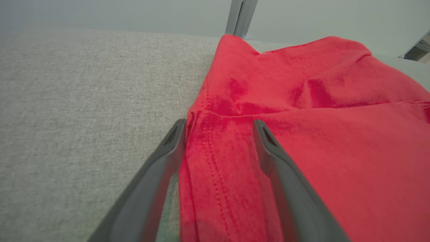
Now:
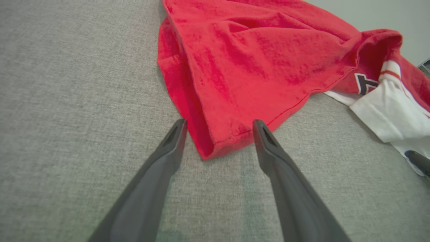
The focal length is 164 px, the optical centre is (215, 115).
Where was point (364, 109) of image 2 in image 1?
out of view
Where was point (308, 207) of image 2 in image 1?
on the gripper
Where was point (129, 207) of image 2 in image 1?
on the gripper
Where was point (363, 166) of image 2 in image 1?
out of view
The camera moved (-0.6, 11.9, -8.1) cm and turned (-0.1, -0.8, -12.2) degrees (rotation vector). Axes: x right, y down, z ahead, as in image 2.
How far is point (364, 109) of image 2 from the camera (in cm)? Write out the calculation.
In image 1: out of view, so can't triangulate
Depth ≈ 16.5 cm
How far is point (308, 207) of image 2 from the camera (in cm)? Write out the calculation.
In image 1: it moves with the camera, so can't triangulate
Depth ≈ 5.7 cm
